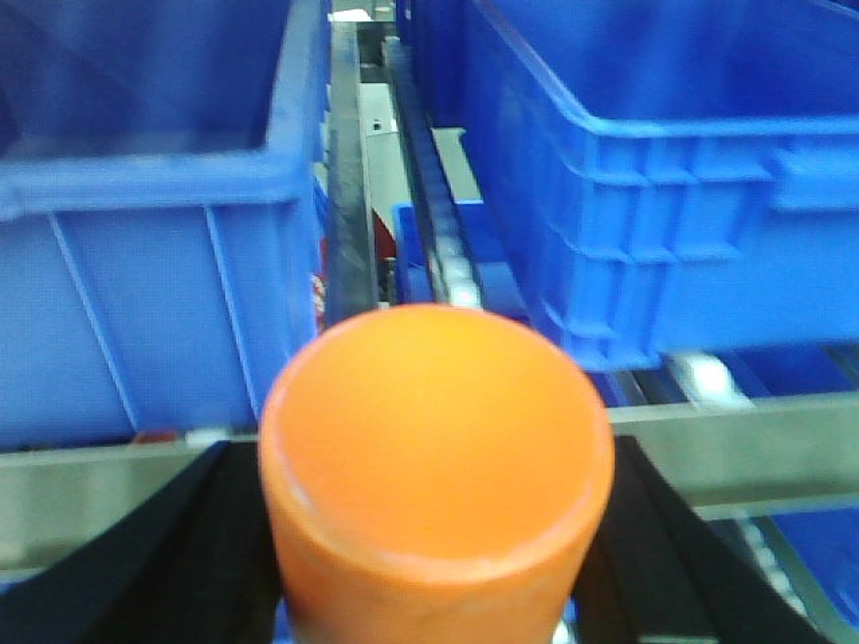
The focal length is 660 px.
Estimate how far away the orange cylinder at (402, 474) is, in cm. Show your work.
Real size ≈ 4.4 cm
Edge pixels: (259, 474), (614, 474)
Size in pixels = 614 - 259 = 355 px
Distance from the camera = focal length × real size / size in pixels = 660 × 4.4 / 355 = 8.2 cm
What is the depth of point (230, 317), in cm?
32.1
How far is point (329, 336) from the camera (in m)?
0.096
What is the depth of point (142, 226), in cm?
28.5
